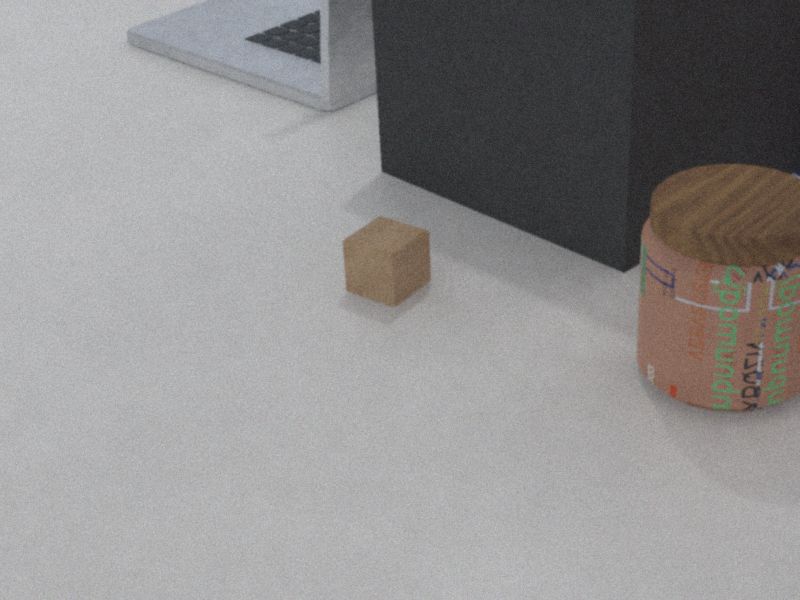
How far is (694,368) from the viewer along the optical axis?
2.190 feet

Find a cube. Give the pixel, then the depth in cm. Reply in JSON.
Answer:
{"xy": [387, 261], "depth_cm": 76.3}

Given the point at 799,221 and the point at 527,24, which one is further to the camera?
the point at 527,24

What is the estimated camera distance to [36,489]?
65.3cm

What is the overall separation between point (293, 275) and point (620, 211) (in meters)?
0.189

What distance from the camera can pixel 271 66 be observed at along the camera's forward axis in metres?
1.064

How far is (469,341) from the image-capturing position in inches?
29.33

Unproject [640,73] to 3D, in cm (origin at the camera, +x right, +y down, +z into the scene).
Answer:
(12.6, -11.8, 74.1)

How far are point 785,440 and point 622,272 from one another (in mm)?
171

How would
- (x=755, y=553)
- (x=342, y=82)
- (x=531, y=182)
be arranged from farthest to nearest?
(x=342, y=82) > (x=531, y=182) > (x=755, y=553)

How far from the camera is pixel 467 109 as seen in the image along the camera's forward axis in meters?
0.840

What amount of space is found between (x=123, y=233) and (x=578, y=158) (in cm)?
28.3

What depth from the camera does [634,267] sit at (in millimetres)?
804

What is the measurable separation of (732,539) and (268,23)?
680 millimetres

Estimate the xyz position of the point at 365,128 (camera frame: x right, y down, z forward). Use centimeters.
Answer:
(-2.4, -11.9, 98.7)

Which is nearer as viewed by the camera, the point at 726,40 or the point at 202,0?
the point at 726,40

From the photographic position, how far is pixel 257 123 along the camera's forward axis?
100.3cm

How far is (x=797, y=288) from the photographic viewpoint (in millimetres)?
644
